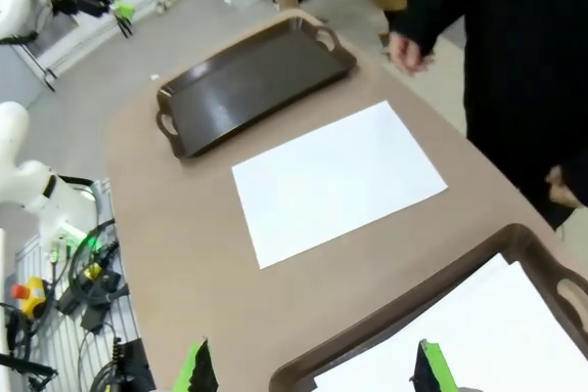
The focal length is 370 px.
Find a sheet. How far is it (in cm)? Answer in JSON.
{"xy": [336, 180], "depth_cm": 56.1}
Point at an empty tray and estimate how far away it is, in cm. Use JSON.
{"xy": [255, 80], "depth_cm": 72.4}
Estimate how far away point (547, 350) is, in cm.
37.4
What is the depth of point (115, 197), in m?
0.68
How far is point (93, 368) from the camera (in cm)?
66.9
